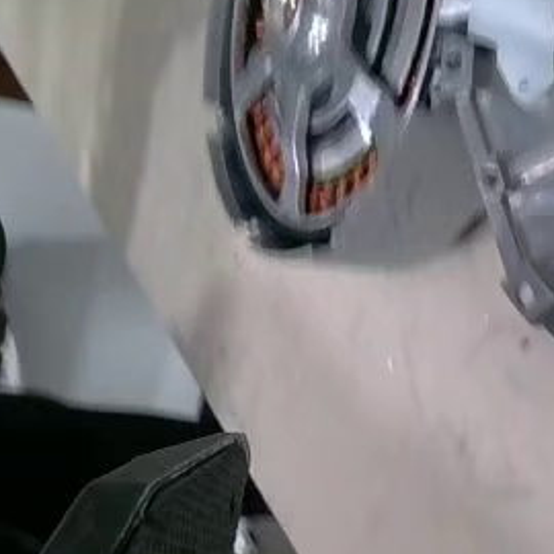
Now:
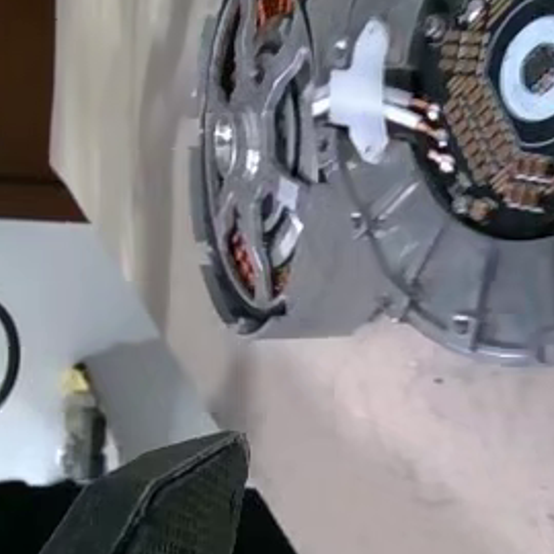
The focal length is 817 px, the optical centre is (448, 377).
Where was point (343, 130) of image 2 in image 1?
[487, 51]
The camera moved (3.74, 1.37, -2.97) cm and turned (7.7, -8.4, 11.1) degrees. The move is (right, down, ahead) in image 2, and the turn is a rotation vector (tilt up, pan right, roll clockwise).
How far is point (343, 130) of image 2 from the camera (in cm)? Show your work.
Match in image 1: (487, 51)
Lens distortion: small
Corrected for the turn = (487, 51) rotated by (-7.7, 8.4, -11.1) degrees = (552, 156)
Shift in x = 552 - 343 = 209 px
Pixels from centre = 552 - 448 = 104 px
Depth = (focal length * move right - pixels from centre * move ahead) / shift = (817 * 3.74 - 104 * (-2.97)) / 209 = (3055.58 - (-308.88)) / 209 = 3364.46 / 209 = 16.1 cm
